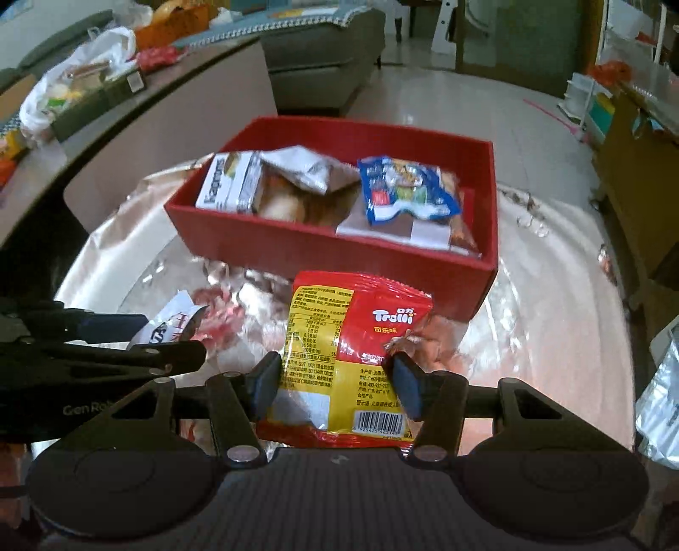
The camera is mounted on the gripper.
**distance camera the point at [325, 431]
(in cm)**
Maybe 12.1 centimeters.

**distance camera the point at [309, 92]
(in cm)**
Maybe 77.9 centimeters.

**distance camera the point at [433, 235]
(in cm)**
Maybe 21.0 centimeters.

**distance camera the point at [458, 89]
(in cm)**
Maybe 119.0 centimeters.

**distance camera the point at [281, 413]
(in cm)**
Maybe 12.6 centimeters.

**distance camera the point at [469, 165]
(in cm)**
Maybe 31.1 centimeters.

